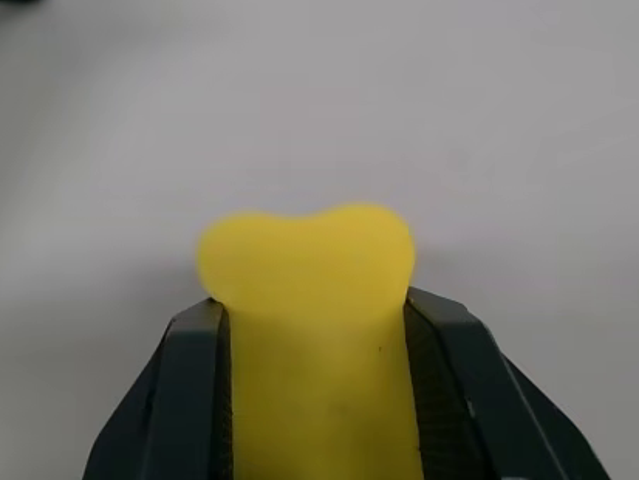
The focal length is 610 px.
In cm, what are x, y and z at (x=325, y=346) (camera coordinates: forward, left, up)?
(9.0, -0.1, -1.6)

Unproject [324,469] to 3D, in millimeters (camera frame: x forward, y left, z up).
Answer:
(83, -1, -31)

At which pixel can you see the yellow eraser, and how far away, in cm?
(314,353), 9.0 cm

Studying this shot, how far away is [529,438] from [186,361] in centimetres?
3.9

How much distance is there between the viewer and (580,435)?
0.221 ft

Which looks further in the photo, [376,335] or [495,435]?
[376,335]

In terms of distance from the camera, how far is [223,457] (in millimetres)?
66

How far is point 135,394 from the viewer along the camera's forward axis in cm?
6.8

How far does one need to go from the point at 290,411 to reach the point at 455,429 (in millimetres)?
25

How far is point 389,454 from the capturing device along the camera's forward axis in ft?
0.28

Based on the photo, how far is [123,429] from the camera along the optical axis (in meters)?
0.06

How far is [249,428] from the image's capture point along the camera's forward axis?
0.09 m

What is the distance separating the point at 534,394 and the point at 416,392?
0.78 inches

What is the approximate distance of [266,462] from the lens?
0.08 meters

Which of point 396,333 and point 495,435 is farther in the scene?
point 396,333

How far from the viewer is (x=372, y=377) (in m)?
0.09

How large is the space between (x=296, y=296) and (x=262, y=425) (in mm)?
19
